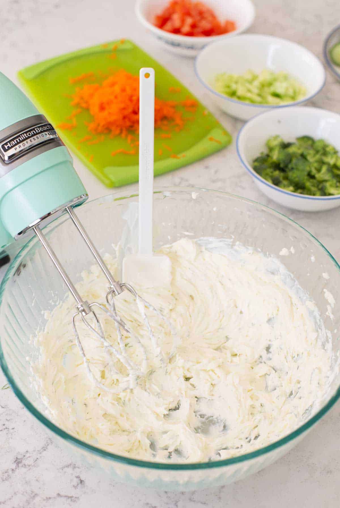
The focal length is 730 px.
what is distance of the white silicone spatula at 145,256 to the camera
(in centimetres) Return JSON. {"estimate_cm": 69.5}
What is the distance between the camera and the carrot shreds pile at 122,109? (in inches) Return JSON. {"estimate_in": 33.0}
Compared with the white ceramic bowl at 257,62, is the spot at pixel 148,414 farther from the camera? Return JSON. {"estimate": false}
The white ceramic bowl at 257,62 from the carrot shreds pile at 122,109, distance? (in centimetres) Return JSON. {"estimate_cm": 21.1}
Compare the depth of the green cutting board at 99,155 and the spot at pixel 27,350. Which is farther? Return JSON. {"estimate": "green cutting board at 99,155"}
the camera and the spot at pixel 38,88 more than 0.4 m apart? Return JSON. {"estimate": true}
